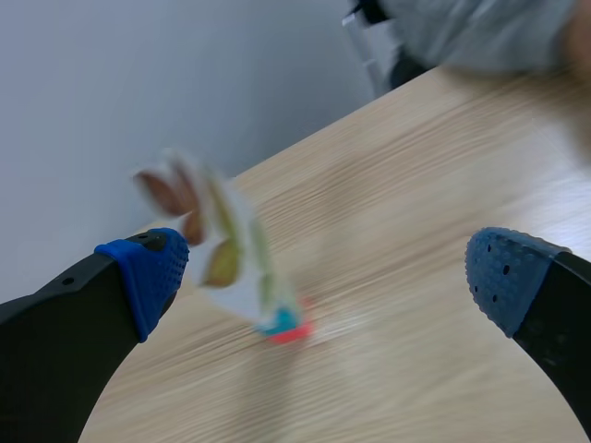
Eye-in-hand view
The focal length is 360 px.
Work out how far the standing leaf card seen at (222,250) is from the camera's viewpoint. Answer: I'd estimate 226 millimetres.
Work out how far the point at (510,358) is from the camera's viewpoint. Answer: I'd estimate 232 millimetres.
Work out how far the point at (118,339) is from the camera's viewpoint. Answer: I'd estimate 84 millimetres.
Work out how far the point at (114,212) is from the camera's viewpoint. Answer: I'd estimate 587 millimetres.
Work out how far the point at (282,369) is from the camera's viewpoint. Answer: I'd estimate 304 millimetres.
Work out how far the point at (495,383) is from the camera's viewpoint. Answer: I'd estimate 229 millimetres.
